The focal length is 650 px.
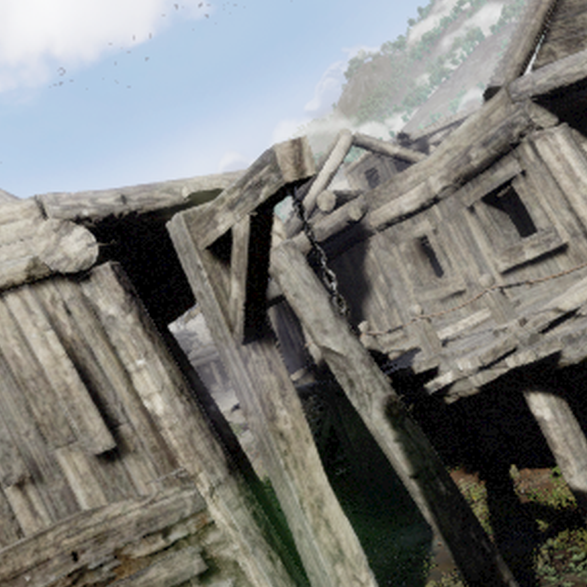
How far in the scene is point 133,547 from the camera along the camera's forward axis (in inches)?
218

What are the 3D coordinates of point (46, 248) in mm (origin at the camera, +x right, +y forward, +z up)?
(-2311, 5829, 422)

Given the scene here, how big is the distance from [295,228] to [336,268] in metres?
3.62

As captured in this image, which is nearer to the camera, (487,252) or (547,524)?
(547,524)

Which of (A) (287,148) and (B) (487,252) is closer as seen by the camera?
(A) (287,148)

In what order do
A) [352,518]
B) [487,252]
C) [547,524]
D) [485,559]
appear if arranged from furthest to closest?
[352,518] > [487,252] > [547,524] > [485,559]

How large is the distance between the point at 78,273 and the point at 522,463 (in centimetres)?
937

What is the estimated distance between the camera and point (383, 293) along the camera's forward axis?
46.9 ft

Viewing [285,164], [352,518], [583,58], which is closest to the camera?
[285,164]

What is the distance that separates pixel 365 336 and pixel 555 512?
12.1ft

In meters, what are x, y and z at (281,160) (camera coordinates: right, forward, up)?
(-0.07, 3.01, 0.62)

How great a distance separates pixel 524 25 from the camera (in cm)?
1077

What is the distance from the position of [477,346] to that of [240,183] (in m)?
6.20

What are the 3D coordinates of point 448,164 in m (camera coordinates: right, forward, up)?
(2.59, 11.47, 2.23)

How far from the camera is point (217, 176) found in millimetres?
7052

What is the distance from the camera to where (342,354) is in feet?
23.1

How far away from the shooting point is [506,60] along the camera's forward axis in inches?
411

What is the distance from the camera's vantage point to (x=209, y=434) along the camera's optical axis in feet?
19.9

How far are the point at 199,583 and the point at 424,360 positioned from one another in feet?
16.0

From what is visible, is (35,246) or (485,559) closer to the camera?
(35,246)

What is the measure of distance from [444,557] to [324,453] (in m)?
4.22

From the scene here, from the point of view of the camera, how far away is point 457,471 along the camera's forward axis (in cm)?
1341

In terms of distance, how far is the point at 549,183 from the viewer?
32.7 ft
